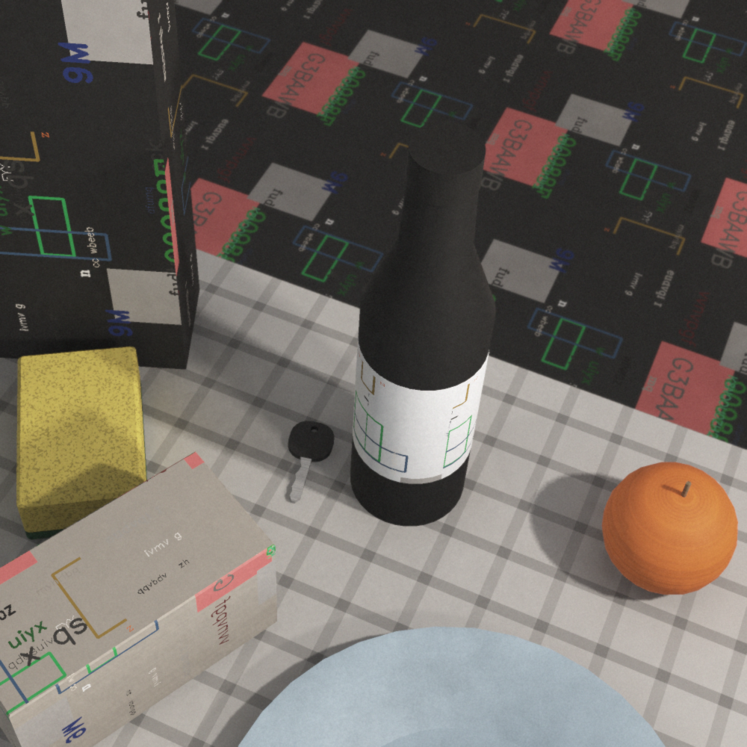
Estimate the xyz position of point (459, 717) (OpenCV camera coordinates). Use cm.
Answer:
(4.0, 15.8, 60.0)

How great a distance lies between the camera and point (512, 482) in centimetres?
68.7

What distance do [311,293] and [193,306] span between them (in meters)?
0.071

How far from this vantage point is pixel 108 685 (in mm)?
558

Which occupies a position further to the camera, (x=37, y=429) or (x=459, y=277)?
(x=37, y=429)

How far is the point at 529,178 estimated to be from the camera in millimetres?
1703

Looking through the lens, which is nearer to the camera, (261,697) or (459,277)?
(459,277)

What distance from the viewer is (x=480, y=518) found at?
2.207 feet

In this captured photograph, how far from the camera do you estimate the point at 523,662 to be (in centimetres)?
61.0

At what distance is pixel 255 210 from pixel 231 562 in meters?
1.119

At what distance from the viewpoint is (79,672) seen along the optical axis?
53.3 cm

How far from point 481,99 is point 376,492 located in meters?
1.231

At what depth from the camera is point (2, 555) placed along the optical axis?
2.121 ft

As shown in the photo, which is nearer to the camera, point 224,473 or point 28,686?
point 28,686

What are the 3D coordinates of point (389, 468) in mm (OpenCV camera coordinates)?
(8, 46, 630)

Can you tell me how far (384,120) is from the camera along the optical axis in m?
1.759

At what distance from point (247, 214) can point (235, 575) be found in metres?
1.113
